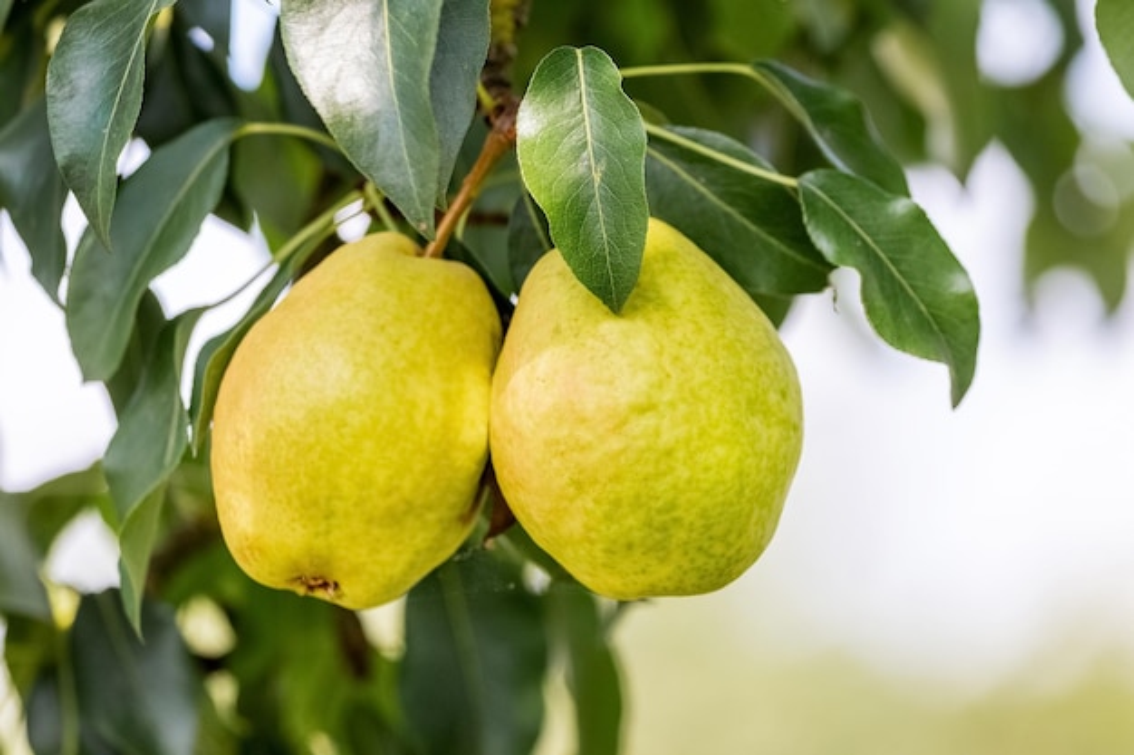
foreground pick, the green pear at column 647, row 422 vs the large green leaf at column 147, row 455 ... green pear
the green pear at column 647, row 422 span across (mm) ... 71
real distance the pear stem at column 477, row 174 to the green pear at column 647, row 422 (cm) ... 10
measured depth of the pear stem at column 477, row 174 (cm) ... 57
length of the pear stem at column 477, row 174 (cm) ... 4
